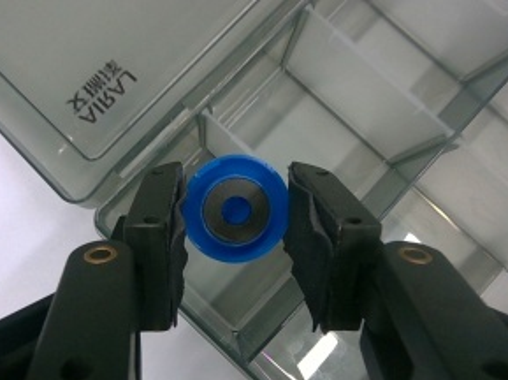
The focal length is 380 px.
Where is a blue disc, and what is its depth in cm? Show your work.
Pixel: (234, 208)
Edges: (235, 155), (235, 261)
Apparent size = 261 − 155 = 106 px
True size ≈ 2.7 cm
Depth = focal length × true size / apparent size = 380 × 2.7 / 106 = 9.7 cm
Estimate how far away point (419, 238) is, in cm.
15.7
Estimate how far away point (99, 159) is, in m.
0.140
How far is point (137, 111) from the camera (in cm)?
14.3
